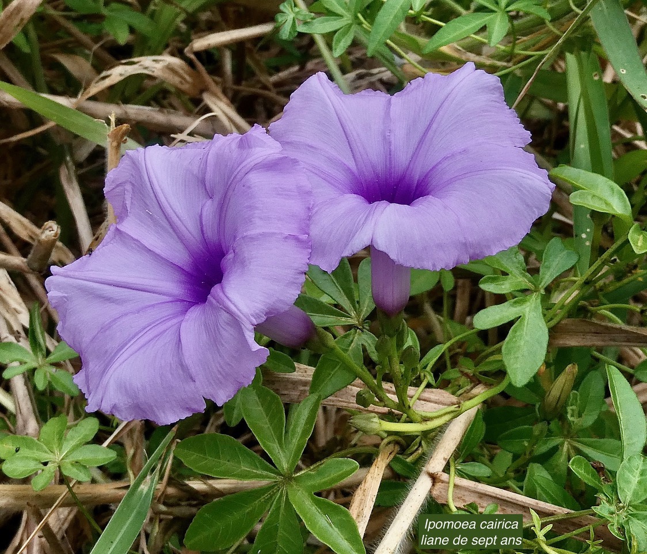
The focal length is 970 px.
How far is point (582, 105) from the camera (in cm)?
29.9
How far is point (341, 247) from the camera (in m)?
0.199
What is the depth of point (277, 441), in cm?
23.6
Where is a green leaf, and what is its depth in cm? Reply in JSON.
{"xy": [223, 458], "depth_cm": 23.6}
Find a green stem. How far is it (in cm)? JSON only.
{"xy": [442, 414], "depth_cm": 24.4}
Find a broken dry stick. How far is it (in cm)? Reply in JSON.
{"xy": [43, 247], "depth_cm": 27.6}
